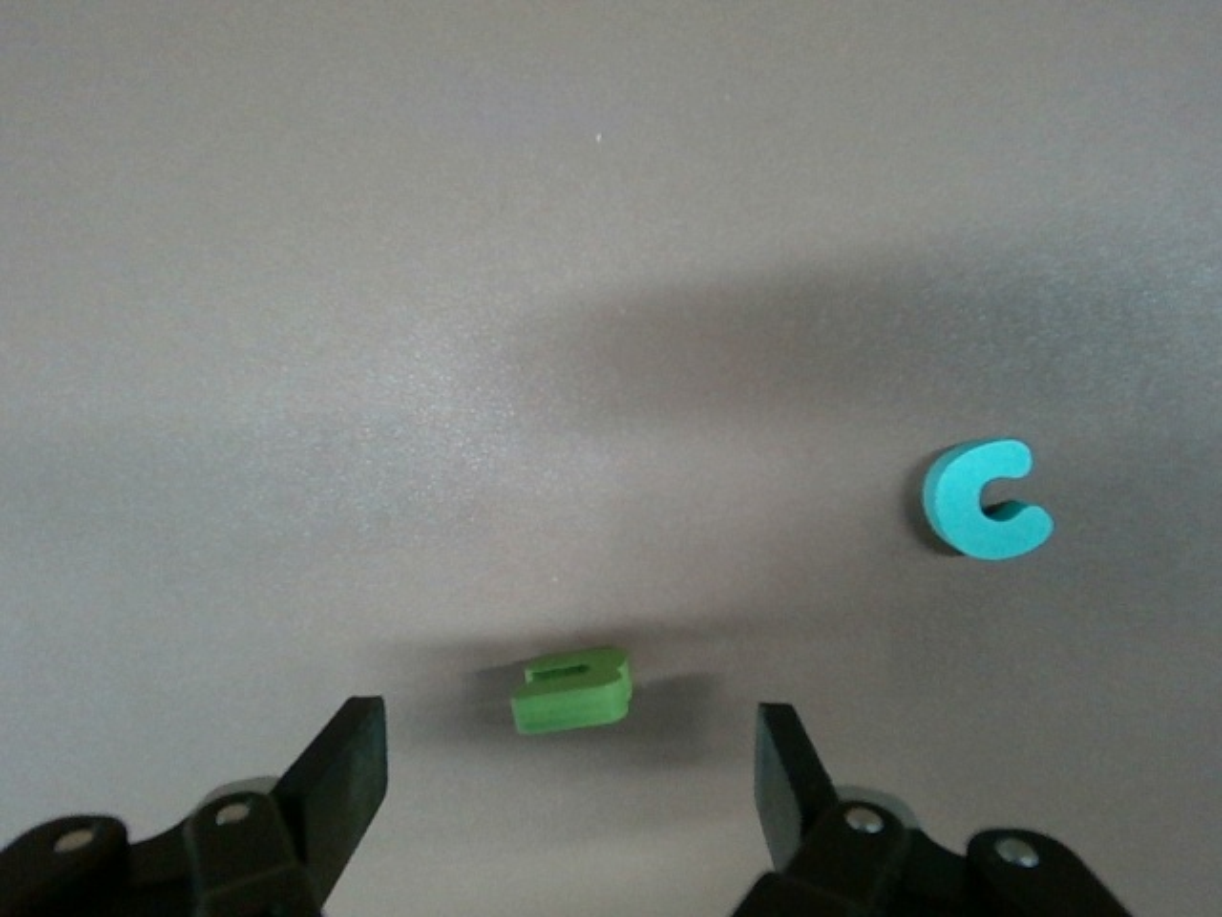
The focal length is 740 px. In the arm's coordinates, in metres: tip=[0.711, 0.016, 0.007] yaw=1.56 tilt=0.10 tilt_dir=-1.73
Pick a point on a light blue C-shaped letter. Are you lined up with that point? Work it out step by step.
Light blue C-shaped letter: at (1007, 530)
Spot straight below the gripper: (576, 729)
Error right in the image ≈ 0.092 m
Error up in the image ≈ 0.049 m
Image right, in the arm's axes = (cos(yaw), sin(yaw)) = (cos(1.56), sin(1.56)) = (0.011, 1.000)
Image up, in the arm's axes = (-sin(yaw), cos(yaw)) = (-1.000, 0.011)
Move = error right * image right + error up * image up = 0.092 * (0.011, 1.000) + 0.049 * (-1.000, 0.011) = (-0.048, 0.093) m
Goal = tip + move = (0.711, 0.016) + (-0.048, 0.093) = (0.663, 0.109) m
Distance to move = sqrt((-0.048)^2 + 0.093^2) = 0.105 m
Lined up (within 0.02 m)? 0.105 >= 0.02, so no
